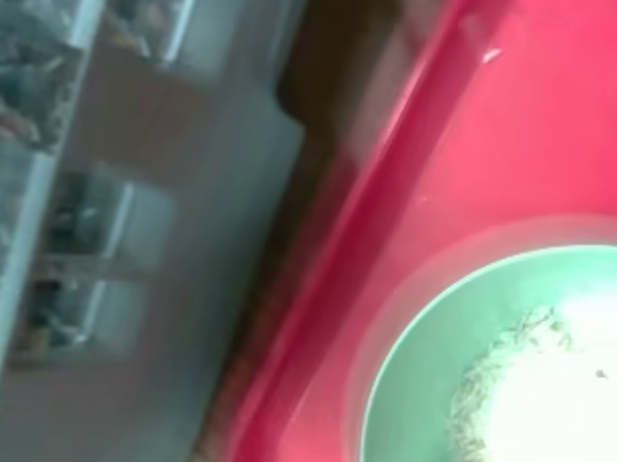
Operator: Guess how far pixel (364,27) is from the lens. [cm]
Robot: 25 centimetres.
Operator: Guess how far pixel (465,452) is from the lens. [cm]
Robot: 21 centimetres.
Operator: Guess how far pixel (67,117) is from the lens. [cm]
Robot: 18 centimetres.
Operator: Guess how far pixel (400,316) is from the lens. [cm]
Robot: 23 centimetres.
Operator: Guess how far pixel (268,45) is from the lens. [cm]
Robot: 23 centimetres.
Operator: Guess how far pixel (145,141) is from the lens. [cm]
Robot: 20 centimetres.
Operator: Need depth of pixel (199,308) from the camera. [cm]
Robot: 25 centimetres.
